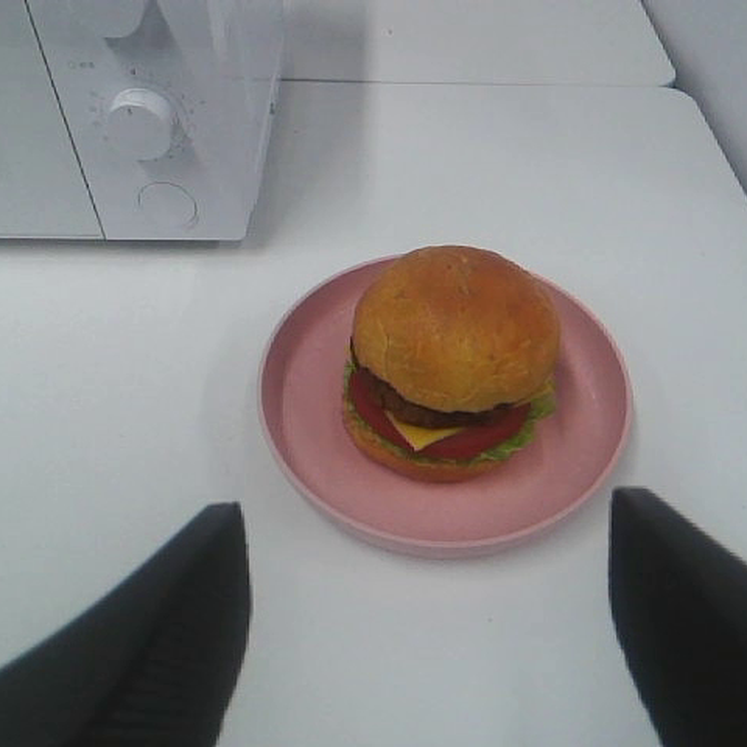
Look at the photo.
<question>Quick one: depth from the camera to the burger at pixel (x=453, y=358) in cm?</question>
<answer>That's 35.6cm.</answer>
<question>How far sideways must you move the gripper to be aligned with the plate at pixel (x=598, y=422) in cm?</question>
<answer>I'd say 10.1cm right.</answer>
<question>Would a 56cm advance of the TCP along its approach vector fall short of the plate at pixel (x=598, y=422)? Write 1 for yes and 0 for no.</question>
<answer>0</answer>
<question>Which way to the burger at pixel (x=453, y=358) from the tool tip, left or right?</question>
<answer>I'd say right.</answer>
